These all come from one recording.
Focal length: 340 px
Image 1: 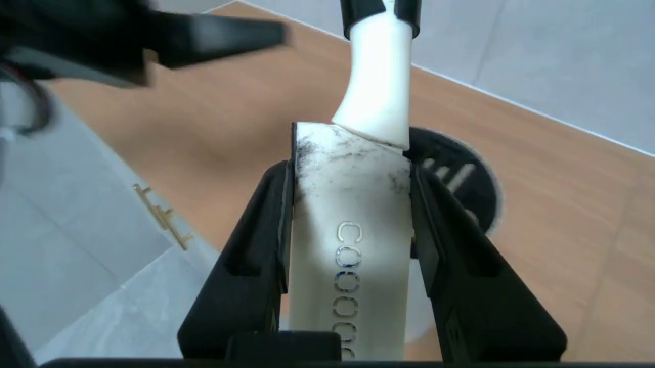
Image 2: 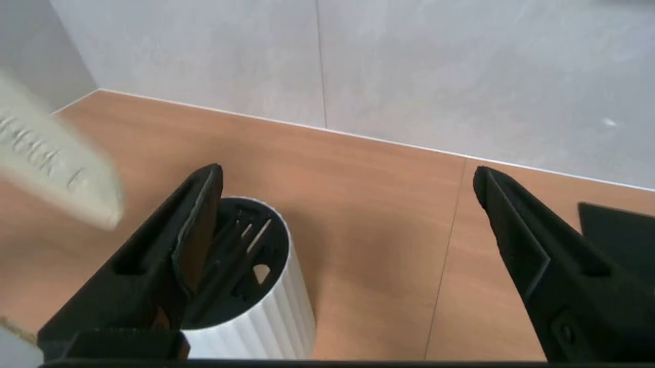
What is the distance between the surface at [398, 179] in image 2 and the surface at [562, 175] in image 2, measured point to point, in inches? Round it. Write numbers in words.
thirteen inches

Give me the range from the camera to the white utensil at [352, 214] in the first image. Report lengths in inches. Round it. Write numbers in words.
five inches

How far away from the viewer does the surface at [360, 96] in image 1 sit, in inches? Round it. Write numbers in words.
five inches

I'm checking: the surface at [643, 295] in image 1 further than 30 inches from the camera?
no

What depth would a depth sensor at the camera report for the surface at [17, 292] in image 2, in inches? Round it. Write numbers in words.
twenty-one inches

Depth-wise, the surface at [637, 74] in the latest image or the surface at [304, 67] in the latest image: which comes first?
the surface at [637, 74] in the latest image

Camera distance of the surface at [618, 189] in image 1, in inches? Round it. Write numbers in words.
twenty-one inches

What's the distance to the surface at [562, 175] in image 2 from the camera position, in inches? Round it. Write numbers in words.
twenty-five inches

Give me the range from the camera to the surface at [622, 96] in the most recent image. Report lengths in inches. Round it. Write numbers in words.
twenty inches

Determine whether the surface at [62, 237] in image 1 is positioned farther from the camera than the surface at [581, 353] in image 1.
yes

